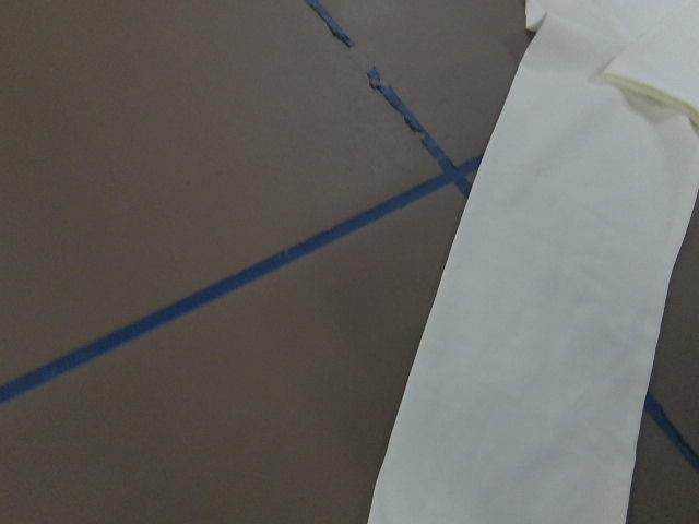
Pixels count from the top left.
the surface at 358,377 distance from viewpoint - 12 in.
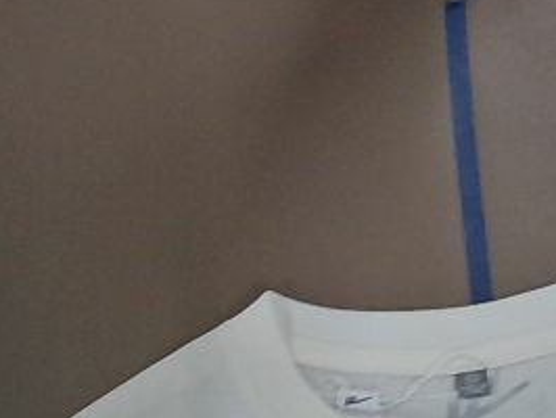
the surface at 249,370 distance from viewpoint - 16 in.
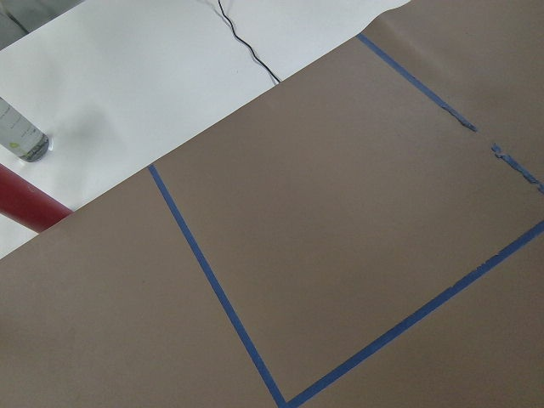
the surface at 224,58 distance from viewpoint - 33 in.
